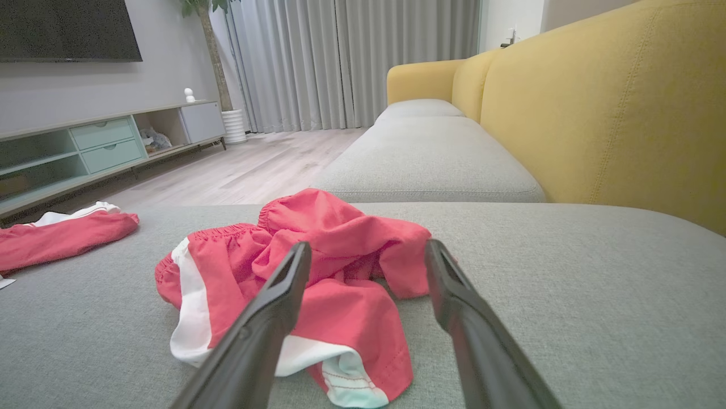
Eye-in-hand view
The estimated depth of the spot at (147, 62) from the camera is 95.2 in.
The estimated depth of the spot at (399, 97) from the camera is 108.1 in.
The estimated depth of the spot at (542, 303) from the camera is 9.3 in.
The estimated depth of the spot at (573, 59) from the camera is 23.4 in.
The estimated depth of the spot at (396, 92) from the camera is 107.6 in.
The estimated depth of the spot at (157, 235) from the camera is 16.0 in.
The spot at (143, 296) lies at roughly 11.1 in from the camera.
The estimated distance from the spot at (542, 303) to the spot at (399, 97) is 112.2 in.
